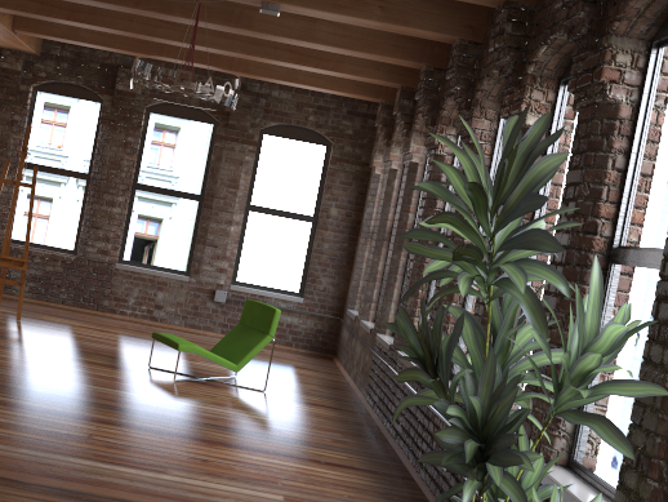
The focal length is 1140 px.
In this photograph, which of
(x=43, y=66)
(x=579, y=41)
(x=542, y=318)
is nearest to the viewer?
(x=542, y=318)

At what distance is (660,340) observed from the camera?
415 centimetres

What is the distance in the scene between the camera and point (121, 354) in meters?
11.2

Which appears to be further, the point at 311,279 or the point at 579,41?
the point at 311,279

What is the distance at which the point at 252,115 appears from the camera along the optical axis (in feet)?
47.1

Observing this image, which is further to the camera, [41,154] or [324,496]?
[41,154]

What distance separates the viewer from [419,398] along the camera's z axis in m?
4.06

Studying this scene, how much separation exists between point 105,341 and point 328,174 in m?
4.09

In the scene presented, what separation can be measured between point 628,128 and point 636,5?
56 cm

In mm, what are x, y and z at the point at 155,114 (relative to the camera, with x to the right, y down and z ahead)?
(-2302, -1761, 14598)

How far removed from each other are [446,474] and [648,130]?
2.73 meters

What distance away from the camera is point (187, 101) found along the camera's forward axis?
28.5ft

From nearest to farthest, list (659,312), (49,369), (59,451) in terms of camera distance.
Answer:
(659,312), (59,451), (49,369)

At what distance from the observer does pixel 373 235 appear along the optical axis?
14.2 meters

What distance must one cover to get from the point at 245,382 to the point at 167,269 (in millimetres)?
4025

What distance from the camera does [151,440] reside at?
7.45m

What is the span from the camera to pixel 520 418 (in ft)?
12.8

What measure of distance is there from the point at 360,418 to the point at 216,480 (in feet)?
11.7

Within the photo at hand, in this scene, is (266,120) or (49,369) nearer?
(49,369)

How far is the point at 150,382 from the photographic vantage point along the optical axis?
9822mm

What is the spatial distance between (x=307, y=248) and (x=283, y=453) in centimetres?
703

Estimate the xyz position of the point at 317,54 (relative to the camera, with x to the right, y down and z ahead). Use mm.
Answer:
(-162, -1920, 11211)

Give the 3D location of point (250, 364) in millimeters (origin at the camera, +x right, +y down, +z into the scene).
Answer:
(-910, 1238, 12421)
